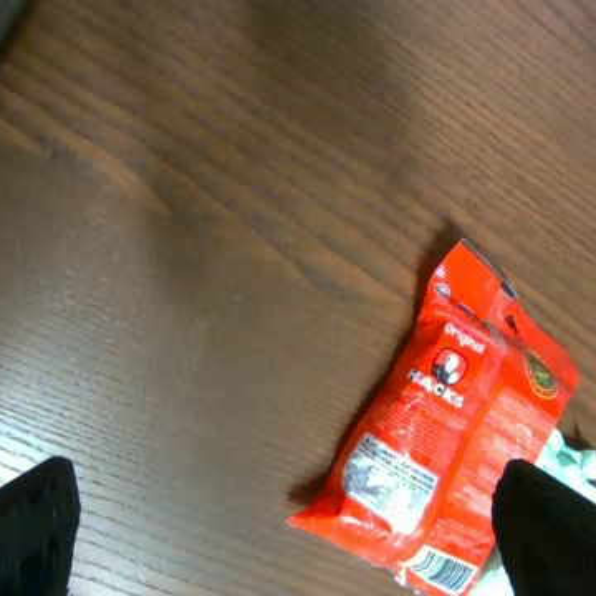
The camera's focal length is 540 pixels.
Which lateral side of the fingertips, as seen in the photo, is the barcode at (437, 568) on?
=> right
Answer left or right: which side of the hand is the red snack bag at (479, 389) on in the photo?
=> right
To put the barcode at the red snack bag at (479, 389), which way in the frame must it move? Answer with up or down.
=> up
